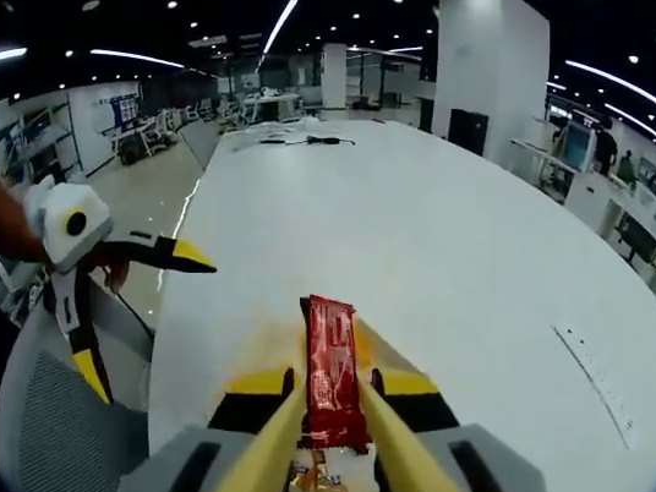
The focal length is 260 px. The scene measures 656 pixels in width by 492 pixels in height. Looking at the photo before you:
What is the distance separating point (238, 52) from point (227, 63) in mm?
381

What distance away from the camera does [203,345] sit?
0.285m

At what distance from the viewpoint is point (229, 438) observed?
2.10 inches

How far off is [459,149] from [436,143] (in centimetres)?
12.2

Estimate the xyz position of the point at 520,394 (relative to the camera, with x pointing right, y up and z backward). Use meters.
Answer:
(0.234, -0.179, -0.208)

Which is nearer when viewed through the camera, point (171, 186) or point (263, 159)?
point (263, 159)

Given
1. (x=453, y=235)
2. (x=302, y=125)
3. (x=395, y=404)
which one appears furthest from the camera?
(x=302, y=125)

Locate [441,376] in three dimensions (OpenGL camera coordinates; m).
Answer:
(0.130, -0.149, -0.249)

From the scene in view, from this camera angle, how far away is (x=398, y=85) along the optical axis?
206.05 inches

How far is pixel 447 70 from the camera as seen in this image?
235.3cm

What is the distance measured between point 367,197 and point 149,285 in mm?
1717

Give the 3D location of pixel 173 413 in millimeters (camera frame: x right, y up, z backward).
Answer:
(-177, -185, -206)

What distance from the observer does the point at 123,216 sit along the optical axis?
2.332 m

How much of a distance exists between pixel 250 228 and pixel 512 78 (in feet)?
9.773

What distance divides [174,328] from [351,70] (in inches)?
256.91

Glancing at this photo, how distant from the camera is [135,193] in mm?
2836

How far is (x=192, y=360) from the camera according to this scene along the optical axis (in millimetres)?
266

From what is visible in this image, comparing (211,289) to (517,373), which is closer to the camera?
(517,373)

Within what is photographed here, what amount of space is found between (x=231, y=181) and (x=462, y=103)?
9.321ft

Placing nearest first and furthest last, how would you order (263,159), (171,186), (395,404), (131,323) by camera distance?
(395,404)
(131,323)
(263,159)
(171,186)

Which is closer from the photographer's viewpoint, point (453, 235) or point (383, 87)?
point (453, 235)

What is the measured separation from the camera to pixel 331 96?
17.799 ft

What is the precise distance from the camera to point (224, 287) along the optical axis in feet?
1.215
